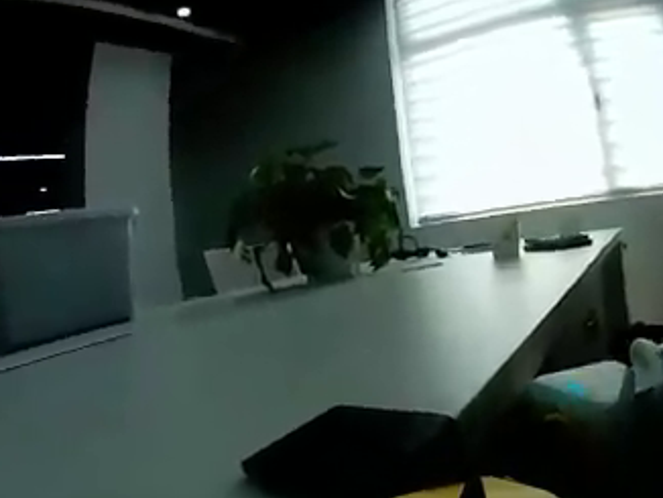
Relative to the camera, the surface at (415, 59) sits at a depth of 255.0 cm.
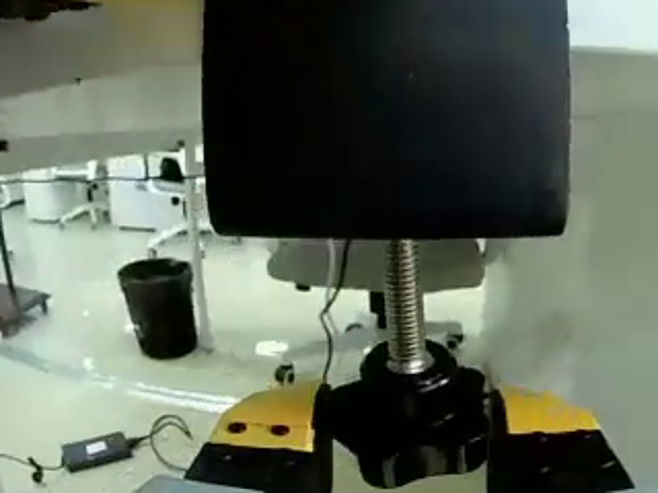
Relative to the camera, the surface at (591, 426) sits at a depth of 7.5 cm.
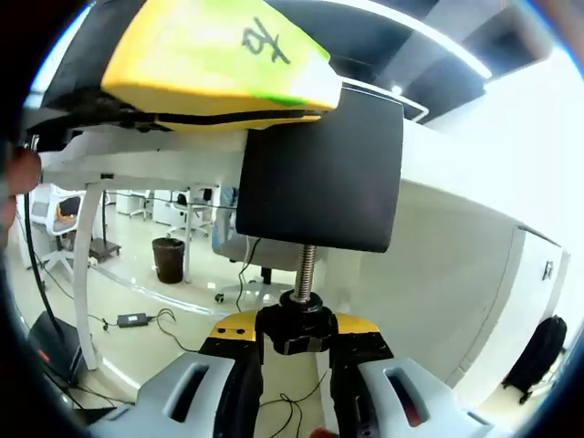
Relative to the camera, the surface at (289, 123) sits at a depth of 5.2 cm.
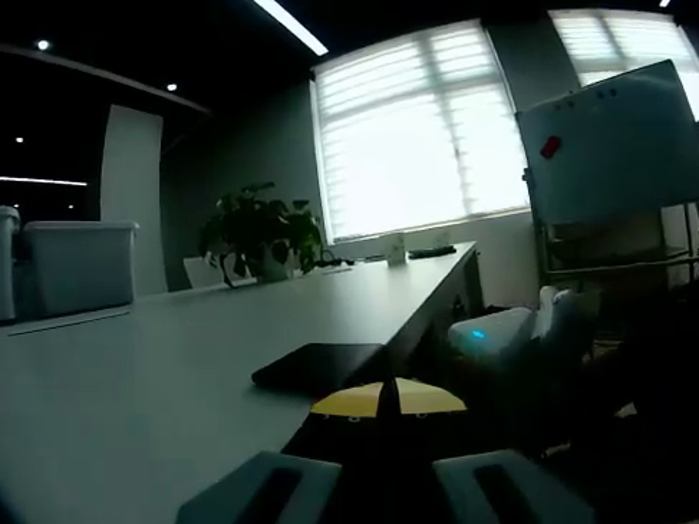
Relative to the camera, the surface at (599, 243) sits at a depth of 119.8 cm.
